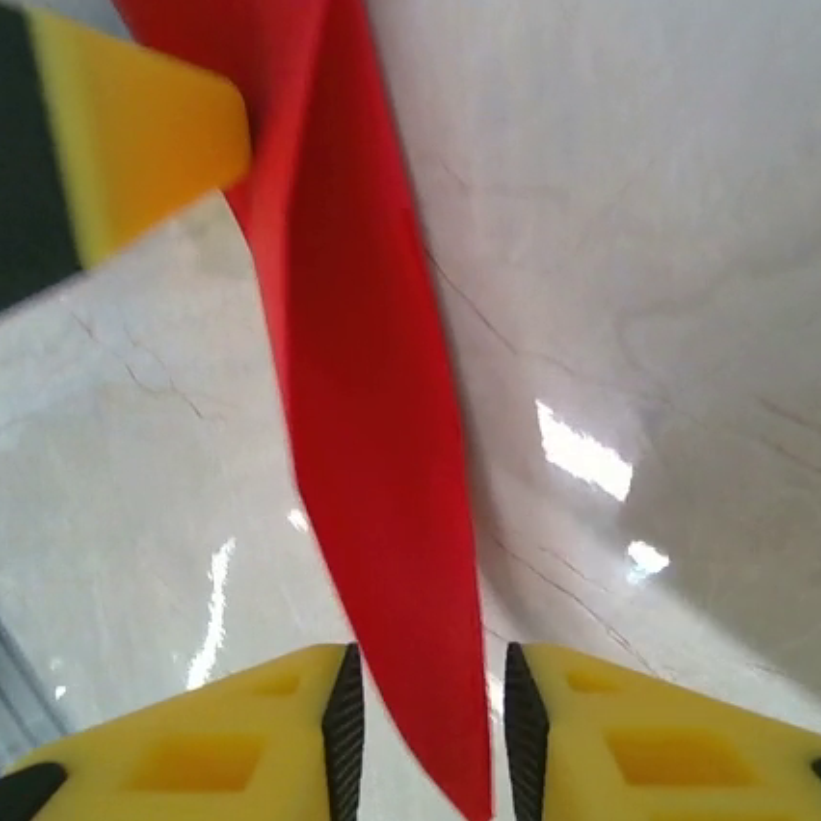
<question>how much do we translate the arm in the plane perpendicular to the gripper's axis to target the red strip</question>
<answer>left: 29 millimetres, then up: 75 millimetres</answer>
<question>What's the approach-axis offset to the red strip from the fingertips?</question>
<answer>roughly 78 millimetres</answer>
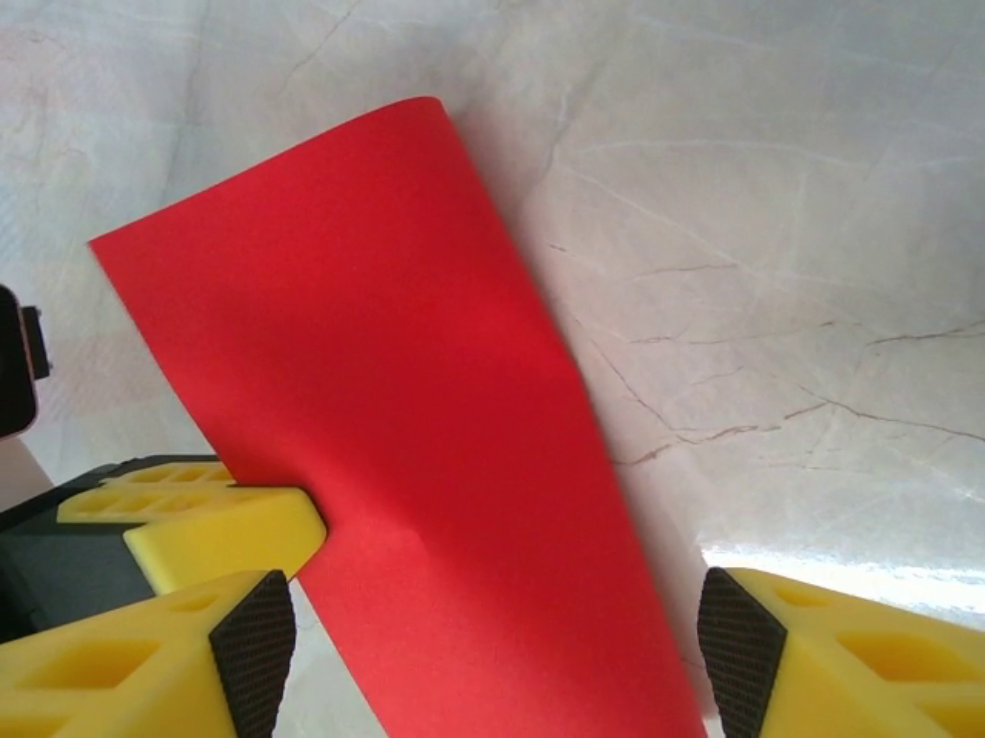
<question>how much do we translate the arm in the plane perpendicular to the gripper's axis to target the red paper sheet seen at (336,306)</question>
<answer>left: 38 millimetres, then up: 21 millimetres</answer>
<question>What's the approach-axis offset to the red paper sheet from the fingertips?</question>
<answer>roughly 71 millimetres</answer>
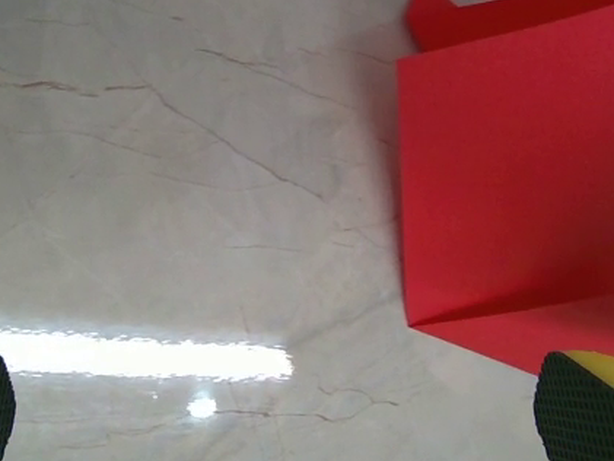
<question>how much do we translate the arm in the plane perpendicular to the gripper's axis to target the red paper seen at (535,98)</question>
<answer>right: 71 millimetres, then up: 22 millimetres</answer>
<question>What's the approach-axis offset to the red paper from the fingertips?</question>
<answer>roughly 76 millimetres</answer>
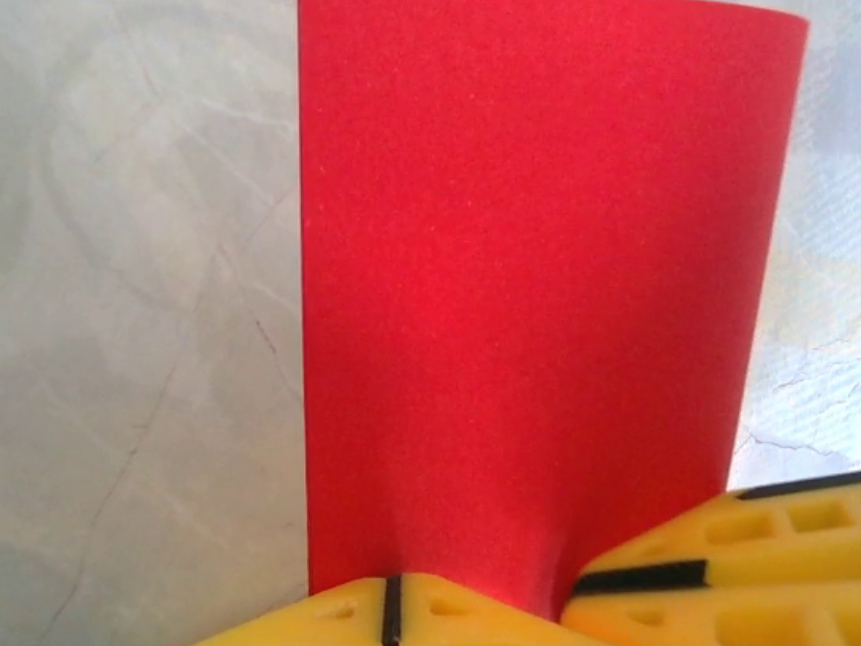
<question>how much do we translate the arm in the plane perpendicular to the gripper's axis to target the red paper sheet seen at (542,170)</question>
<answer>right: 22 millimetres, then up: 59 millimetres</answer>
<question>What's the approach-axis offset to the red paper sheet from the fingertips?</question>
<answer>roughly 24 millimetres</answer>
